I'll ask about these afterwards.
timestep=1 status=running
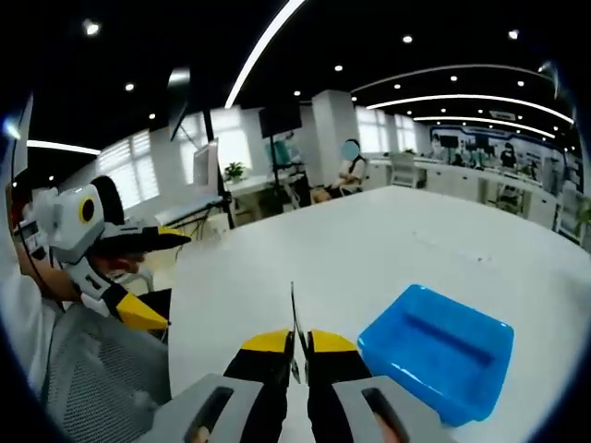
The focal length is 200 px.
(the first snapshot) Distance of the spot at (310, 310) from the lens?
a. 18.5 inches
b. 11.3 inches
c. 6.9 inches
b
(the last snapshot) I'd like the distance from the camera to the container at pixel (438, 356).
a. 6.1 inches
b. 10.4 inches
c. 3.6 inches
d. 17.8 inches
a
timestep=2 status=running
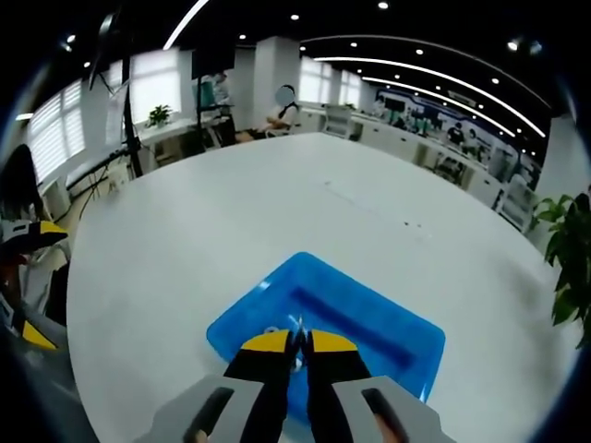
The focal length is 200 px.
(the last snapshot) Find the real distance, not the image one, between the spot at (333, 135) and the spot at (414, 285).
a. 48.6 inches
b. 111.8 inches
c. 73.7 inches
b
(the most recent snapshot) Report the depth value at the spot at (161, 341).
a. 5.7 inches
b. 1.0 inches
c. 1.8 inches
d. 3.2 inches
a
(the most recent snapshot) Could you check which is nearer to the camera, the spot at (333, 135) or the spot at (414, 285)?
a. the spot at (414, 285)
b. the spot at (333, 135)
a
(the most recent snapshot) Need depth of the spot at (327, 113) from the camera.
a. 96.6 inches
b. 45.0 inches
a
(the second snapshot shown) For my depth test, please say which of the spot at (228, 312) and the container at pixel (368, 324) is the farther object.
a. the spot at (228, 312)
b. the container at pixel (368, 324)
b
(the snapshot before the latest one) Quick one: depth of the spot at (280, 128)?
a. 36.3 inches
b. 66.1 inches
b
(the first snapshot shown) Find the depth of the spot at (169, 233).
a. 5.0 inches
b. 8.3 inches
b
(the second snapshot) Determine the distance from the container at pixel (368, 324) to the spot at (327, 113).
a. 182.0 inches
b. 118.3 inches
b
